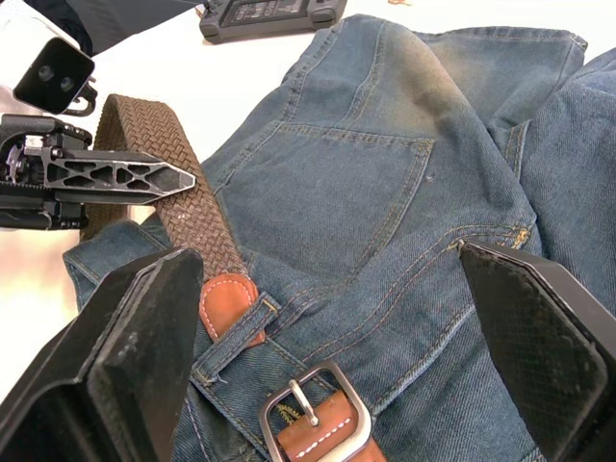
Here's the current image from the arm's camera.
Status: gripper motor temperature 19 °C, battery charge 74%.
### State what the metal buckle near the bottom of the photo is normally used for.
Fastening a belt

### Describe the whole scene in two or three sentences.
A pair of blue denim jeans lies crumpled on a white surface, with a brown woven belt threaded through a loop. Dark gripper fingers reach in from the bottom corners, and another robotic gripper on the left is by the belt. Part of a dark device is visible at the top edge.

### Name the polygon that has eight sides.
An octagon

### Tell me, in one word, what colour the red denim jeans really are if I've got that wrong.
Blue

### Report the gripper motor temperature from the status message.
19 °C

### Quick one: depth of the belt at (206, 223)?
0.230 m.

